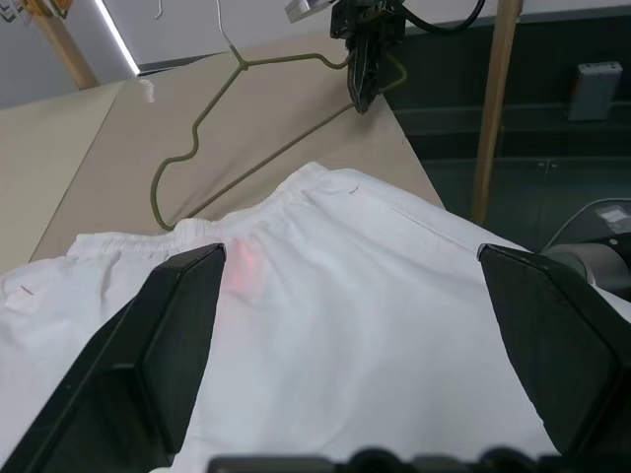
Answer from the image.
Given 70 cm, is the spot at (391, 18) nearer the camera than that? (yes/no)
yes

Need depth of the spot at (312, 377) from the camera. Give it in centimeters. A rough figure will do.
22 cm

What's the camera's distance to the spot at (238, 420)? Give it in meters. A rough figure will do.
0.21 m

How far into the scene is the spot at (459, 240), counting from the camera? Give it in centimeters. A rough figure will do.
25 cm

